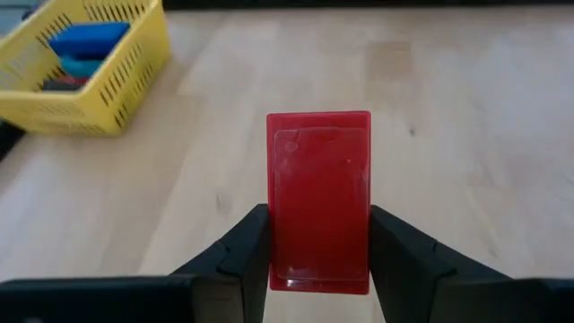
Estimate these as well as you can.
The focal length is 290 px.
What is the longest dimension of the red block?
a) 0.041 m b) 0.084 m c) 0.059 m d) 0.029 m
c
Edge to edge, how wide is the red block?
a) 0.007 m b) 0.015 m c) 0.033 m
c
